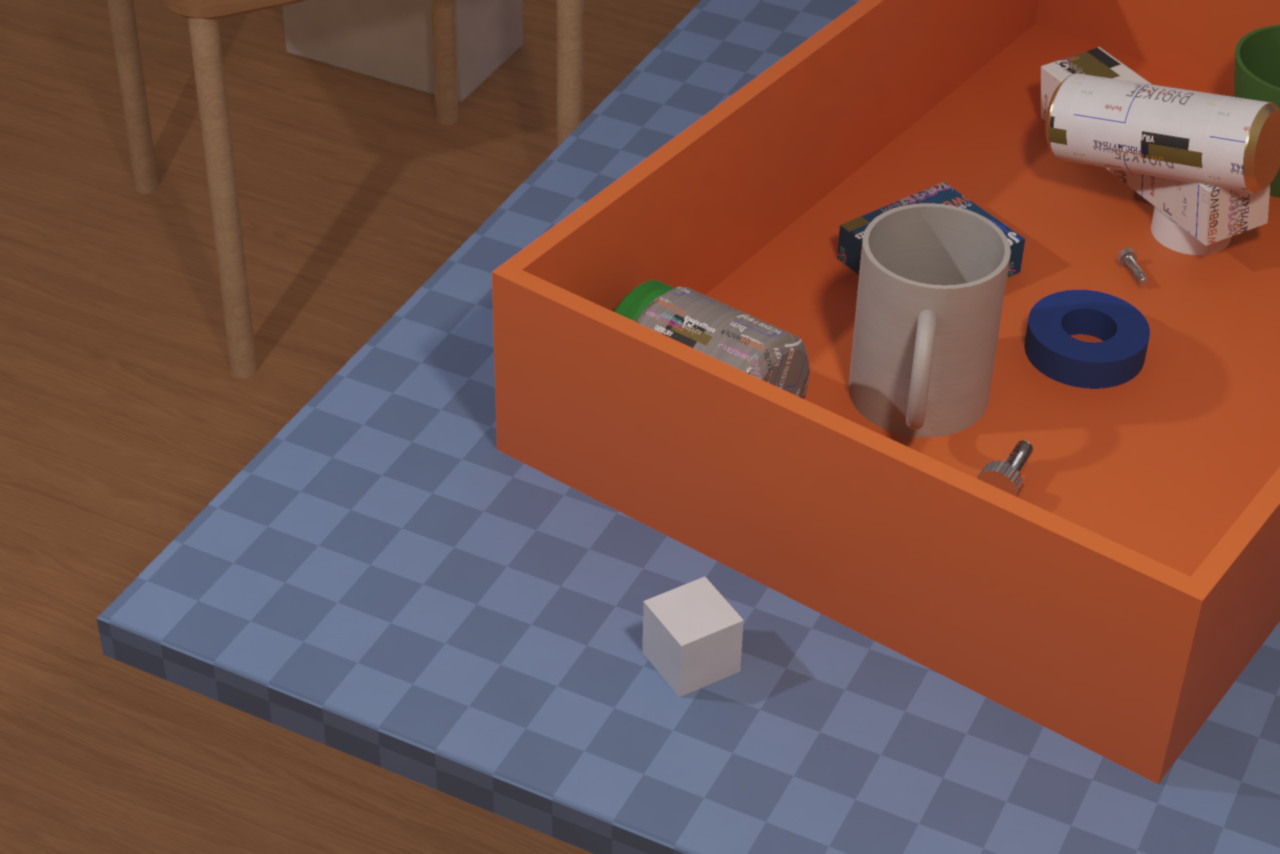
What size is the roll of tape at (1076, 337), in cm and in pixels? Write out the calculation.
Actual size: about 6.8 cm
Opposite edges: (1027, 329), (1146, 349)
Apparent size = sqrt((1146 - 1027)^2 + (349 - 329)^2) = 121 px
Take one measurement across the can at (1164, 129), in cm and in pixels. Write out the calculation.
Actual size: about 5.2 cm
Opposite edges: (1157, 176), (1171, 88)
Apparent size = sqrt((1171 - 1157)^2 + (176 - 88)^2) = 89 px
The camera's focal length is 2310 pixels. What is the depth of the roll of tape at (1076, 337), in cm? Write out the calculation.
Depth = focal length * actual size / apparent size = 2310 * 6.8 / 121 = 129.8 cm
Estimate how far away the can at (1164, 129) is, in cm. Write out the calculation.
Depth = focal length * actual size / apparent size = 2310 * 5.2 / 89 = 135.0 cm
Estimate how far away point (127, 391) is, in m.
2.432
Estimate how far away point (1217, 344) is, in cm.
134.5
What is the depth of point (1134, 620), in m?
1.041
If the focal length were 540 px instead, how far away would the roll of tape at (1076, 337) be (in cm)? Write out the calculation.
Depth = focal length * actual size / apparent size = 540 * 6.8 / 121 = 30.3 cm
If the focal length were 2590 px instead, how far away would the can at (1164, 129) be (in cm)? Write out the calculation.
Depth = focal length * actual size / apparent size = 2590 * 5.2 / 89 = 151.3 cm
